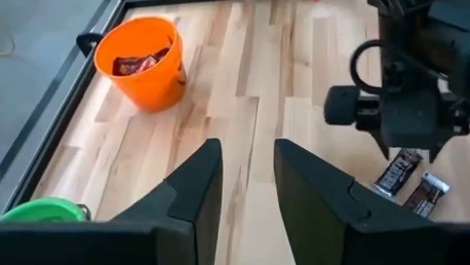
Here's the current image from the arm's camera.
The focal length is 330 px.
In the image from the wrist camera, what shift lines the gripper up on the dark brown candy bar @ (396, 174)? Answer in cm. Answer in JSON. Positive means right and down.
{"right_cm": 22.3, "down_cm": 19.1}
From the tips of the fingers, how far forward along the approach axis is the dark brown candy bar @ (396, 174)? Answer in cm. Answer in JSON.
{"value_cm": 27.7}
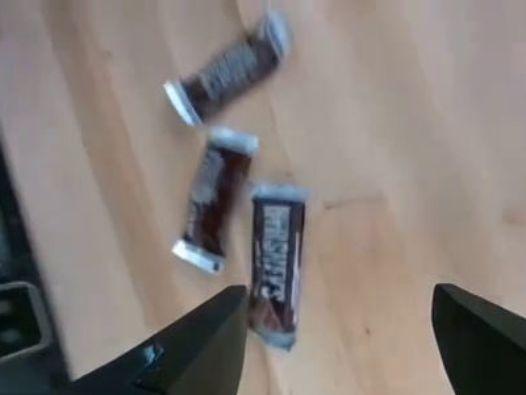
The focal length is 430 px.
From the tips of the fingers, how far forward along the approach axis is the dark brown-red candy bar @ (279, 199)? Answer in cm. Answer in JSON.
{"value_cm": 12.6}
